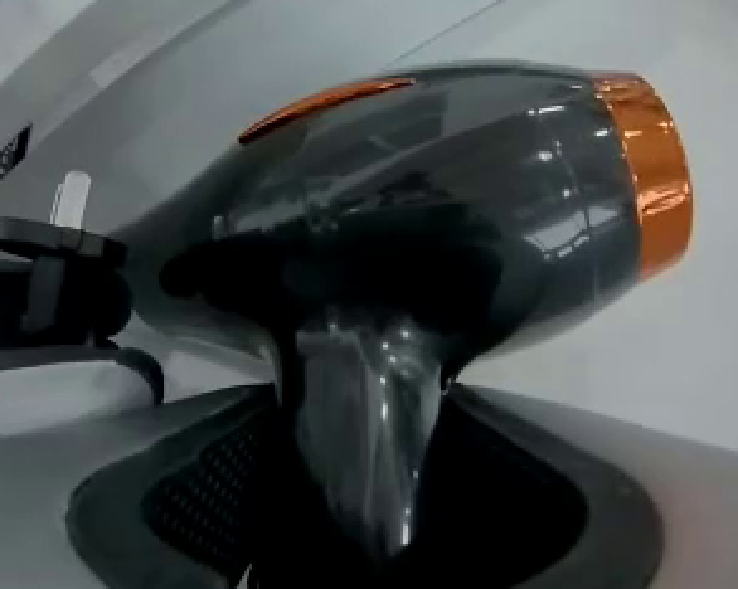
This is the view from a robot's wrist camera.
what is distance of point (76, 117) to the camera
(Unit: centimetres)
13.1 cm.
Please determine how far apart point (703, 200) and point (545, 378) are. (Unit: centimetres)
11.1 cm.
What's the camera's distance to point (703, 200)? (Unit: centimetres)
13.7 cm.
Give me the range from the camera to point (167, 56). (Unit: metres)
0.132 m.
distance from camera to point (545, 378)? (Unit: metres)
0.141 m.
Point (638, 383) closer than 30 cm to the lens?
Yes.
